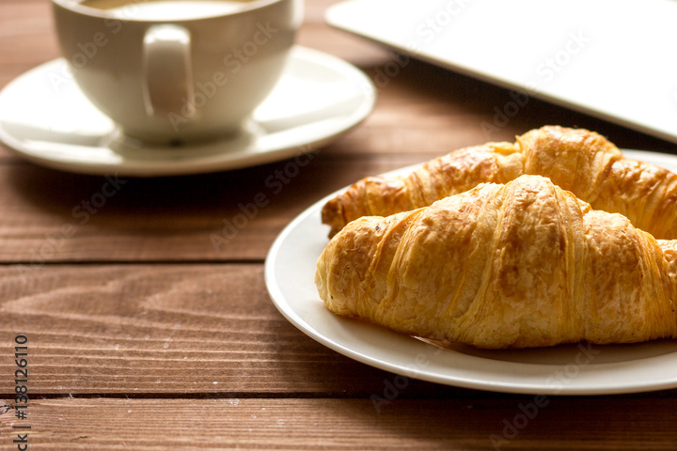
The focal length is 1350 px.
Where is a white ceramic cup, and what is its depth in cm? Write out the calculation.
Pixel: (177, 36)
Edges: (58, 41), (299, 26)
Size in pixels = √((299 - 58)² + (41 - 26)²) = 241 px
Physical size ≈ 10.0 cm
Depth = focal length · physical size / size in pixels = 1350 · 10.0 / 241 = 56.0 cm
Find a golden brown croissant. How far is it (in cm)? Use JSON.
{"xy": [582, 178], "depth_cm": 46.8}
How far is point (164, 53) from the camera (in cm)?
53.0
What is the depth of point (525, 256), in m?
0.414
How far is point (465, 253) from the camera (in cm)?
42.0
